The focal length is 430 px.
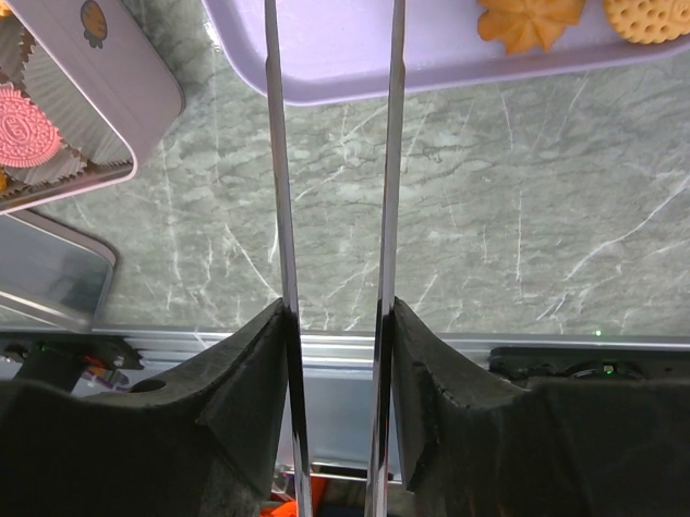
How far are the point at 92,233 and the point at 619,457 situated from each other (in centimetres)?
39.8

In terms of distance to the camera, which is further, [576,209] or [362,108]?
[576,209]

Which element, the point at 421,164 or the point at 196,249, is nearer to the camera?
the point at 421,164

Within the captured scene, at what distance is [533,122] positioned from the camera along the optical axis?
22.2 cm

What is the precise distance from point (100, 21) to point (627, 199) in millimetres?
294

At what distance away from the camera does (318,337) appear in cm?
43.3

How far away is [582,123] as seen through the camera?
0.218 metres

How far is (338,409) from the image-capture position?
57.3cm

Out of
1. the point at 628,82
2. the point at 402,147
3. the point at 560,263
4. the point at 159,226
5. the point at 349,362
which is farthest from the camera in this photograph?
the point at 349,362

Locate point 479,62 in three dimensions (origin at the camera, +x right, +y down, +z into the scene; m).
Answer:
(0.063, -0.092, 0.197)

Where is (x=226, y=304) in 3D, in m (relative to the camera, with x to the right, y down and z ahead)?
(-0.113, 0.043, 0.409)

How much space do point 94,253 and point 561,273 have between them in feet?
1.227

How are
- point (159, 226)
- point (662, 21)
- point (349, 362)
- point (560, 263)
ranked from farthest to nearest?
point (349, 362), point (159, 226), point (560, 263), point (662, 21)

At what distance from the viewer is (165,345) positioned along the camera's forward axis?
19.68 inches

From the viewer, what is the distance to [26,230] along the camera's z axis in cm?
36.1

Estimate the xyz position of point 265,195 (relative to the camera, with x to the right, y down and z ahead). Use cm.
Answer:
(-5.4, -4.3, 29.2)

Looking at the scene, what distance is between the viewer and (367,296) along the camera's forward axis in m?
0.365

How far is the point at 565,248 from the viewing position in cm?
28.8

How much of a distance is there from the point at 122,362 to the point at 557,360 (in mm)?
485

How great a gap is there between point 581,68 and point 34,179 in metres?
0.311

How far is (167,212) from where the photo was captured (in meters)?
0.320

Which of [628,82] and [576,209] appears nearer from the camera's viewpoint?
[628,82]

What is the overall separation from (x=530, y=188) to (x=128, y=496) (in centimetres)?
25.6
